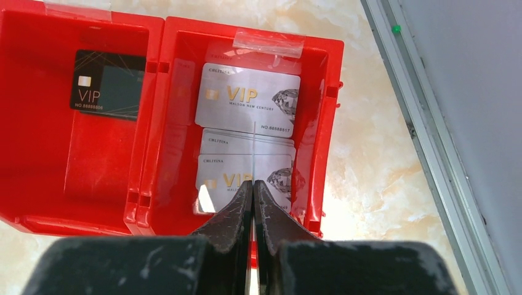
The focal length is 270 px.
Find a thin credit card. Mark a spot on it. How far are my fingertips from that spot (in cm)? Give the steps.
Where the fingertips would meet: pixel (254, 186), depth ≈ 14.9 cm
Thin credit card: pixel (247, 98), depth ≈ 23.0 cm
Ahead = object depth − fingertip depth = 23.0 − 14.9 = 8.1 cm
Right of the fingertips ≈ -0.8 cm
Down from the fingertips ≈ -6.4 cm
Distance = √(ahead² + right² + down²) = √(8.1² + (-0.8)² + (-6.4)²) = 10.4 cm
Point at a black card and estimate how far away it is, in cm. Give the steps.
Location: (109, 73)
Edges: (103, 115), (111, 53)
Apparent span = √((111 − 103)² + (115 − 53)²) = 63 px
Actual span ≈ 5.5 cm
Depth = focal length × actual span ÷ apparent span = 270 × 5.5 ÷ 63 = 23.6 cm
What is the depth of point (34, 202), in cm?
22.2
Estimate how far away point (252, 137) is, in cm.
23.3
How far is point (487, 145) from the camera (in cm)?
22.6
